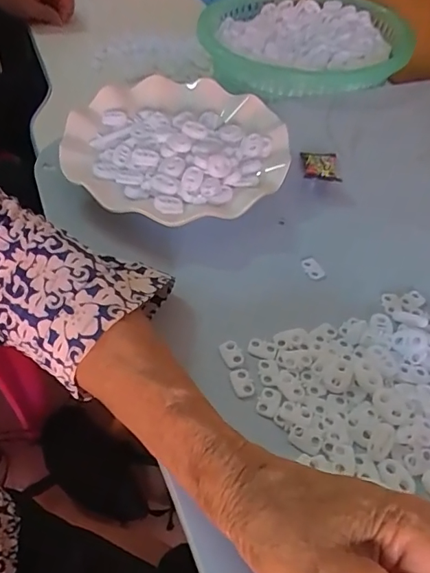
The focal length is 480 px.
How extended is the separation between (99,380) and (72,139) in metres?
0.238

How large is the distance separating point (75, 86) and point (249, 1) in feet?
0.962

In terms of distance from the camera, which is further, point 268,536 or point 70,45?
point 70,45

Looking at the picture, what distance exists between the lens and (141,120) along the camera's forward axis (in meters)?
0.439

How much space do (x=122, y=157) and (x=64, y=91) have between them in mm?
489

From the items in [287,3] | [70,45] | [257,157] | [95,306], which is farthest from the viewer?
[70,45]

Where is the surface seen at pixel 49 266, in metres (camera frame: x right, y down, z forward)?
(-0.096, -0.011, 0.279)

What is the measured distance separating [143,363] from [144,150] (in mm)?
223

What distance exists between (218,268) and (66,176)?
137 millimetres

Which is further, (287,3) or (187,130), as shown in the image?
(287,3)

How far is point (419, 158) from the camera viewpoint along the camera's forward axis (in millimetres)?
432

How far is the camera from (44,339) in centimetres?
26.5

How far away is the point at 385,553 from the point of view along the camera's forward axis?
0.584ft

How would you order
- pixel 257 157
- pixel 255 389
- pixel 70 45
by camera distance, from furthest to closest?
pixel 70 45, pixel 257 157, pixel 255 389

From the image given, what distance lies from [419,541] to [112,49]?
0.765m

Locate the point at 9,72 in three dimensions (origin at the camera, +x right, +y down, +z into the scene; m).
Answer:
(-0.364, -0.376, 0.867)

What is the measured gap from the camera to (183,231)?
0.356 m

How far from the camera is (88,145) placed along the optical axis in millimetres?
412

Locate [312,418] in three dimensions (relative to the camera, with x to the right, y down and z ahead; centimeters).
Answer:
(5.7, 7.8, 28.4)

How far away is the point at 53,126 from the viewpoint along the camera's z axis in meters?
0.843

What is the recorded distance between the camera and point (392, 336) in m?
0.321

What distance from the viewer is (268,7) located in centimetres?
69.5

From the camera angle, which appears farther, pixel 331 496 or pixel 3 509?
pixel 3 509
